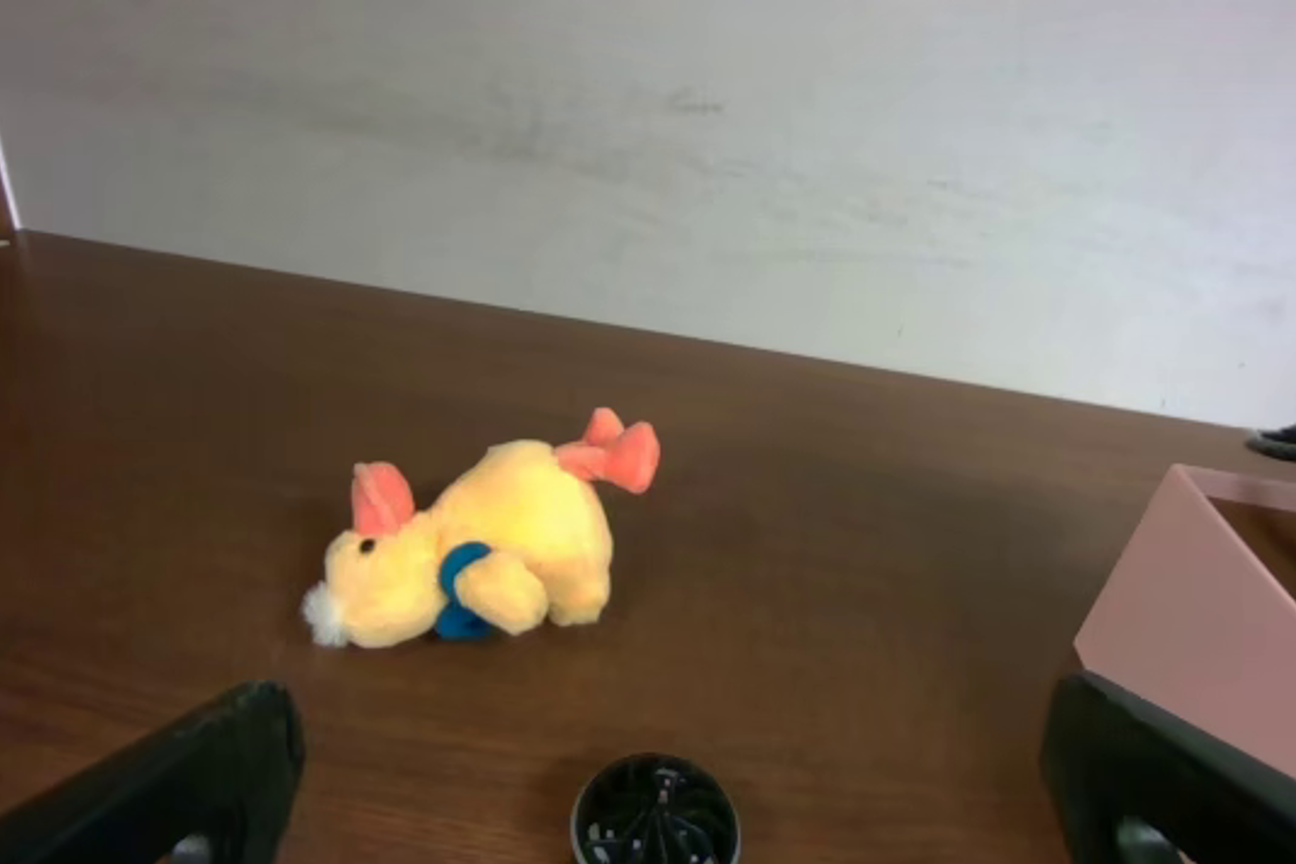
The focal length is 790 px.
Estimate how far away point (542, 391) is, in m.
0.509
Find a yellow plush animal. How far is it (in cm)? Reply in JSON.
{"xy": [481, 556], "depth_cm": 30.3}
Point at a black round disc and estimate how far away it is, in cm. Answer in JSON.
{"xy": [656, 821], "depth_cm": 23.7}
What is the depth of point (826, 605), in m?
0.371
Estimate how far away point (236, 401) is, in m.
0.449
